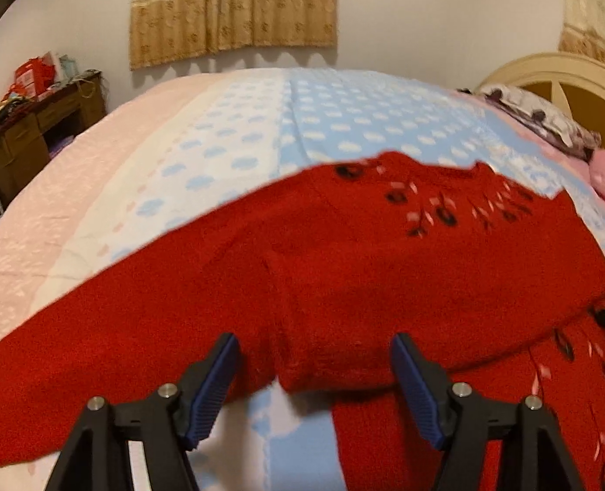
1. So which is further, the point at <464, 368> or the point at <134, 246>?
the point at <134, 246>
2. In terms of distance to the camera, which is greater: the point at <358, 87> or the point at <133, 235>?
the point at <358, 87>
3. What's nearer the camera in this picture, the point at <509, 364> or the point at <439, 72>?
the point at <509, 364>
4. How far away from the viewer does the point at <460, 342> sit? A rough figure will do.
123mm
